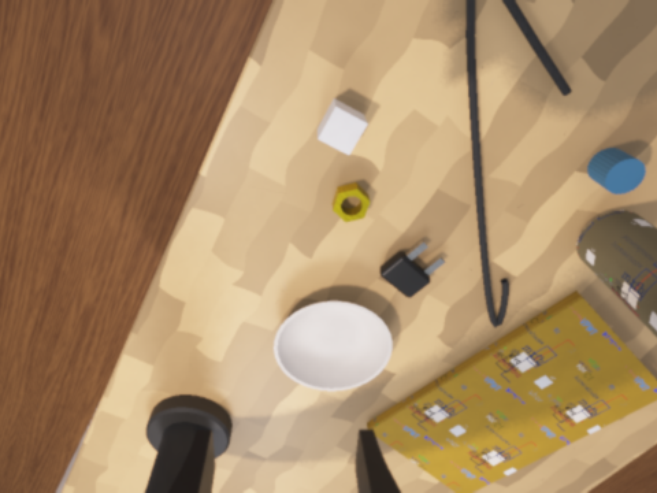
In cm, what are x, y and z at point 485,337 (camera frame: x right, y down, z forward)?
(14.7, 8.6, 44.6)

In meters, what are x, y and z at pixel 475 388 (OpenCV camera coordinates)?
(0.145, 0.140, 0.465)

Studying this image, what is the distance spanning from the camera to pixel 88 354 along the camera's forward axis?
1.410 m

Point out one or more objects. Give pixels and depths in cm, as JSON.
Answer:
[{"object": "charger", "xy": [409, 270], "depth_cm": 38.8}, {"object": "nut", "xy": [356, 210], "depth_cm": 36.5}, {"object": "book", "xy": [520, 399], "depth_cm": 47.5}, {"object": "bowl", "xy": [333, 345], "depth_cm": 43.9}, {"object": "cap", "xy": [616, 170], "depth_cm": 33.9}, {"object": "cube", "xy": [341, 126], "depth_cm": 31.3}]

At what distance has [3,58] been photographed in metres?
0.970

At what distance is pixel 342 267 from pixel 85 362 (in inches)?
52.98

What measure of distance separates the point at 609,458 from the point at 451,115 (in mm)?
454

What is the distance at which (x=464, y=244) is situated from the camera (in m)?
0.393

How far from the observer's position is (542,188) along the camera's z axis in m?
0.370

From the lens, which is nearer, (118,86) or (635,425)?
(635,425)

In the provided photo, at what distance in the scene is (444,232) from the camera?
1.267ft

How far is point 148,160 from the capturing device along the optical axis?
1104mm

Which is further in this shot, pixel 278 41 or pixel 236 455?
pixel 236 455

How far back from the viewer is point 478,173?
355mm

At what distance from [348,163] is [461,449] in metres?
0.352

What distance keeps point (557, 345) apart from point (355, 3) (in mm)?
346

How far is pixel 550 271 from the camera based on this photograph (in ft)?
1.347

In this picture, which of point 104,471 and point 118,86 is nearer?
point 104,471
